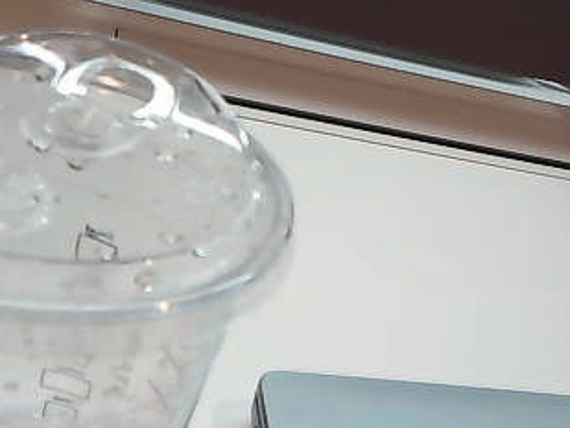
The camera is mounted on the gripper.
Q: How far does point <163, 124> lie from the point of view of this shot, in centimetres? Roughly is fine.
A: 17 centimetres
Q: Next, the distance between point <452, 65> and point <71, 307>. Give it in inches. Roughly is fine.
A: 25 inches
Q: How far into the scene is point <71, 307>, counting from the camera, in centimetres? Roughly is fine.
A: 13 centimetres
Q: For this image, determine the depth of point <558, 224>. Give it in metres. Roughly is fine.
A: 0.55 metres
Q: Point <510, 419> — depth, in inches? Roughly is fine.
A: 13 inches
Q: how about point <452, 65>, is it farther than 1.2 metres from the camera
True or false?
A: false
